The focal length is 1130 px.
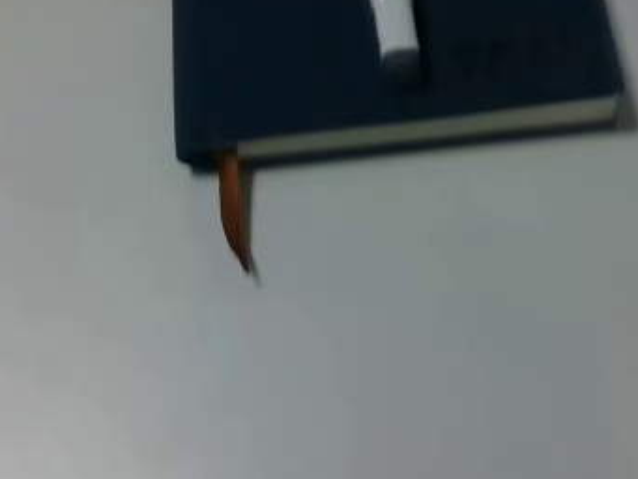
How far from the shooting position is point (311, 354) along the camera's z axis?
14.47 inches

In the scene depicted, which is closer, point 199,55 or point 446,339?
point 446,339

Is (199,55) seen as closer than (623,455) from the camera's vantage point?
No

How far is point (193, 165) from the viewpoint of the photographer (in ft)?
1.311

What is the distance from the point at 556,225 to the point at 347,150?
3.06 inches

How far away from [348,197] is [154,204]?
0.223 ft

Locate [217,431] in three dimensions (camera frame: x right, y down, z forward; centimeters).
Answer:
(-3.1, 5.9, 36.0)

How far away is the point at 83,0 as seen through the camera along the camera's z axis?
44.3 centimetres

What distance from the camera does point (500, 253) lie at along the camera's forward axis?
37.7cm

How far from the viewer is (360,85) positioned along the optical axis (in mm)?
390

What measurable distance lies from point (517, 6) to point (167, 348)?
0.560ft

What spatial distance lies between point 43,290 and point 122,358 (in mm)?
38

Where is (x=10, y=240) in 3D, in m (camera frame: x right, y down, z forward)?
(-0.105, 0.000, 0.398)

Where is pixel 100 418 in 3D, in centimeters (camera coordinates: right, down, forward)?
(-6.8, 5.6, 36.6)

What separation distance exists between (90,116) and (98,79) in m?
0.016

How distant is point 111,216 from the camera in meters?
0.399

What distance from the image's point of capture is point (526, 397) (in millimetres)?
355

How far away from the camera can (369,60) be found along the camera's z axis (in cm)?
39.4

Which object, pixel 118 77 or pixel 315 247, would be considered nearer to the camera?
pixel 315 247

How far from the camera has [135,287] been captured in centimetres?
38.5

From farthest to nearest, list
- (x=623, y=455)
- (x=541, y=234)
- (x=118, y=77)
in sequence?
(x=118, y=77) > (x=541, y=234) > (x=623, y=455)

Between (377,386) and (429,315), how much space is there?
1.15 inches

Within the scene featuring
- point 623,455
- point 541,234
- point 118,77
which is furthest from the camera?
point 118,77
